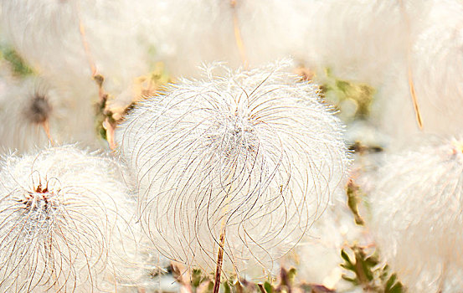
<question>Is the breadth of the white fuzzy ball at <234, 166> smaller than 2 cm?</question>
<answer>nope</answer>
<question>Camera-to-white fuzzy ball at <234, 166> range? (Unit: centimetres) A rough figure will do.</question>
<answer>20</answer>
